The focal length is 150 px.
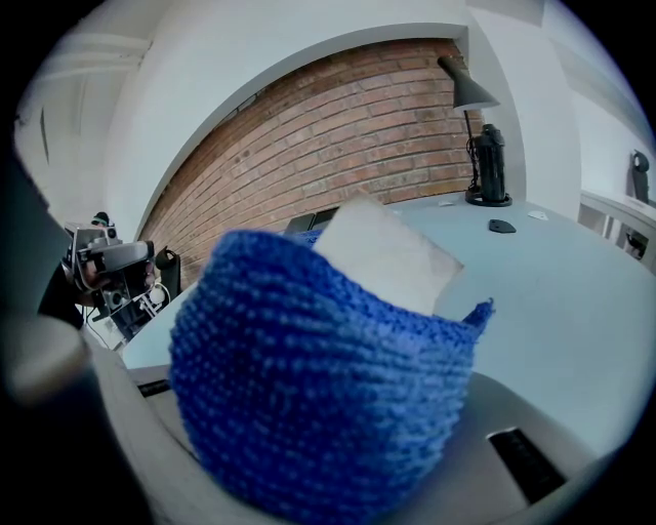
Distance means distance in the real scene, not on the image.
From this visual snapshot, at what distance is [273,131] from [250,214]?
0.446m

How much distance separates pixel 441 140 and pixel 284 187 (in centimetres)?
69.7

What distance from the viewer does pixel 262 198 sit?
2.399ft

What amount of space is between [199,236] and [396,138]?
140.5 cm

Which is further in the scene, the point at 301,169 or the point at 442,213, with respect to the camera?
the point at 301,169

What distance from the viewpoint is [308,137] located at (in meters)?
0.545

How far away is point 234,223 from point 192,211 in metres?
0.457

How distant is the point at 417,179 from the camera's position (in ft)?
1.723

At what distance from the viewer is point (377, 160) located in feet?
1.742

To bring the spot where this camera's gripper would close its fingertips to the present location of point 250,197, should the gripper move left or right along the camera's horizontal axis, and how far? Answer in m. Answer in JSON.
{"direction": "left", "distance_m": 0.408}

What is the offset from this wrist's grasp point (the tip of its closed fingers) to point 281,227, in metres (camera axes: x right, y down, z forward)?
(-0.240, -0.233, 0.682)

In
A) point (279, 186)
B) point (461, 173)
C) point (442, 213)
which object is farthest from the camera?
point (279, 186)

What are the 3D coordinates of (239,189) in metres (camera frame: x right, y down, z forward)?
(-0.486, -0.395, 0.736)

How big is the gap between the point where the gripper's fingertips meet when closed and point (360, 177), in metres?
0.633

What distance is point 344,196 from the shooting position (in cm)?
63.4

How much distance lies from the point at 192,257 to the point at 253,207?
990 mm

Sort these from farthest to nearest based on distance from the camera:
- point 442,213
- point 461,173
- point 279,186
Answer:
point 279,186, point 461,173, point 442,213

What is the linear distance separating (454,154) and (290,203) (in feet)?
2.440

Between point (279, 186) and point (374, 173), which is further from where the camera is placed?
point (279, 186)

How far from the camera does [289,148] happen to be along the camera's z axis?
58.2cm

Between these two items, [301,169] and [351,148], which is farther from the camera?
[301,169]

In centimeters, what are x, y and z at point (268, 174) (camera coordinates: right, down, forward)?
(-29.0, -41.8, 66.4)

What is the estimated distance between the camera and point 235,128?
0.569 meters

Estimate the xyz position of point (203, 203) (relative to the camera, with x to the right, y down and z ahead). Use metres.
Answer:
(-0.841, -0.390, 0.844)

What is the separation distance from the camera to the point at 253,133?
1.880ft

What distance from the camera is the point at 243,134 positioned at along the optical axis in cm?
58.2
